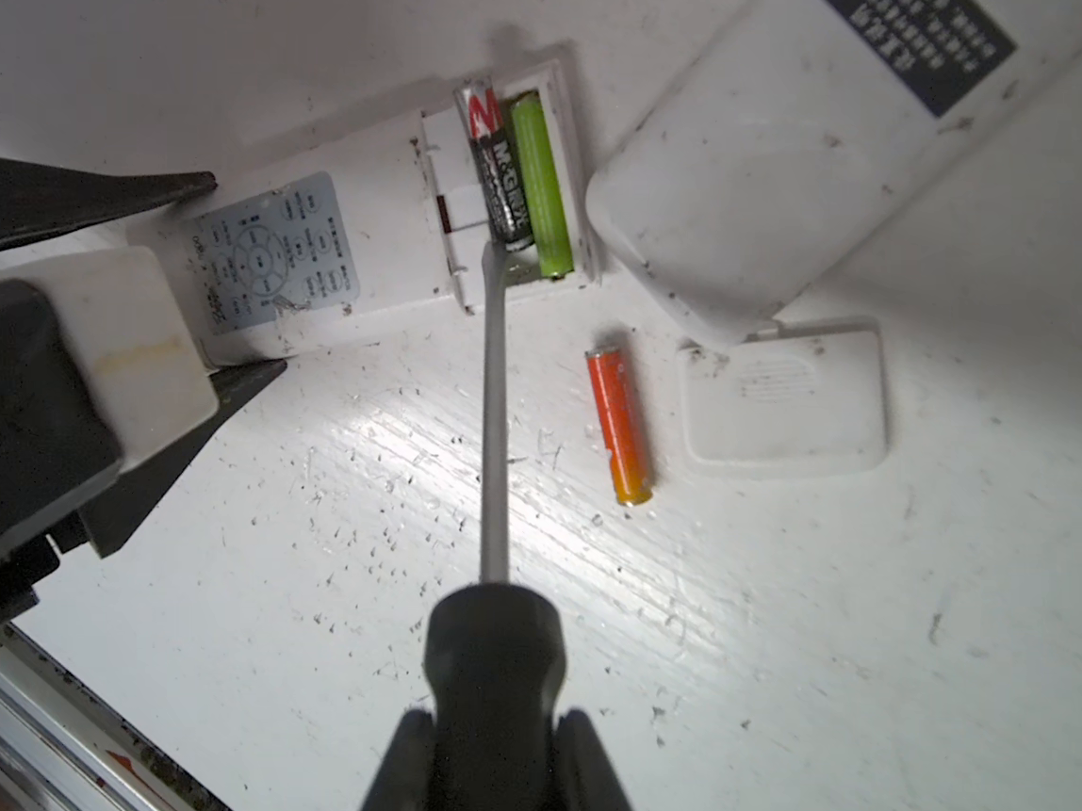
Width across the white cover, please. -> It's about 3.4cm across.
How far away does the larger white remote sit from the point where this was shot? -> 13.4cm from the camera.
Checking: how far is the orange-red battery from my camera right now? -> Maybe 17.5cm.
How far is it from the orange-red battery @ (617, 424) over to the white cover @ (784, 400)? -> It comes to 4.3cm.
